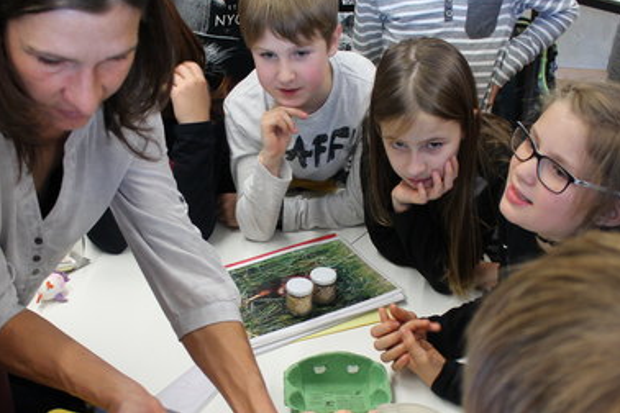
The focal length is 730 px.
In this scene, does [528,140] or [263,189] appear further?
[263,189]

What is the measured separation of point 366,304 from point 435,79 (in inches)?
19.2

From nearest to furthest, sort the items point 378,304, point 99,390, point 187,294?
1. point 99,390
2. point 187,294
3. point 378,304

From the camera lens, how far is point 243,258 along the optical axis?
5.45ft

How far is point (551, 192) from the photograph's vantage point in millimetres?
1345

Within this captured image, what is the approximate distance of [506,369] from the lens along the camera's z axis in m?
0.54

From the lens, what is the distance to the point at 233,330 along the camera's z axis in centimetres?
119

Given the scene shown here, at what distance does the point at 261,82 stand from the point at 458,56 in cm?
49

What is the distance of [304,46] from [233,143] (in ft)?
0.97

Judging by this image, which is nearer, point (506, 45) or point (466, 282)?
point (466, 282)

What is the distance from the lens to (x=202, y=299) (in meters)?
1.20

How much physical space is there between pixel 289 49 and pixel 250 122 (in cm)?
20

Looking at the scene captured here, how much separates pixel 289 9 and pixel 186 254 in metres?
0.77

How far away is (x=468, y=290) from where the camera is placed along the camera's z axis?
1.54m

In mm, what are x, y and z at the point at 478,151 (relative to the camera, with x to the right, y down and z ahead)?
(370, -120, 1649)

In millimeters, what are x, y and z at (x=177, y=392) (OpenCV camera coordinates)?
(-234, 330, 1256)

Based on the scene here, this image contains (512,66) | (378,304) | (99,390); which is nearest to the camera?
(99,390)

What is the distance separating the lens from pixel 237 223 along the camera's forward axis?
70.2 inches

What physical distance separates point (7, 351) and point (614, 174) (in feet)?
3.46

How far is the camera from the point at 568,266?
56 centimetres

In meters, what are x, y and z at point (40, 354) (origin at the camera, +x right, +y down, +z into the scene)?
(-0.40, 0.22, 1.05)

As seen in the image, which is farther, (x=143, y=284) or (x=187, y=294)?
(x=143, y=284)

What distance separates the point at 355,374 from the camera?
1.28 m
